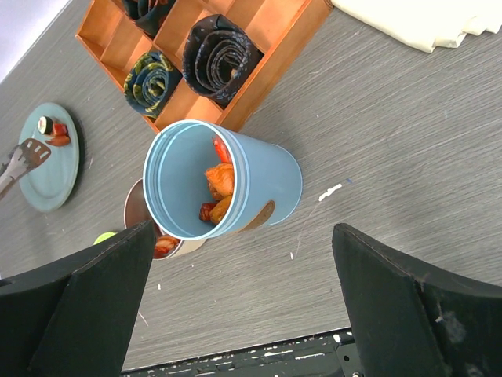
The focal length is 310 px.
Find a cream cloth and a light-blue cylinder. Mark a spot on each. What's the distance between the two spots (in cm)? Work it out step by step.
Cream cloth: at (424, 23), depth ≈ 29.7 cm
Light-blue cylinder: at (182, 152), depth ≈ 31.3 cm
Offset across the image ≈ 26.9 cm
Depth offset = 31.3 - 29.7 = 1.6 cm
Total distance = sqrt(offset across the image^2 + depth offset^2) = sqrt(26.9^2 + 1.6^2) = 26.9 cm
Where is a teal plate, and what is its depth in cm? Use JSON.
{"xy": [48, 184], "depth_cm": 62.9}
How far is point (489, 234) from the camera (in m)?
0.288
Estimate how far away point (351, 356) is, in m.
0.342
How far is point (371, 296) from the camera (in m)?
0.101
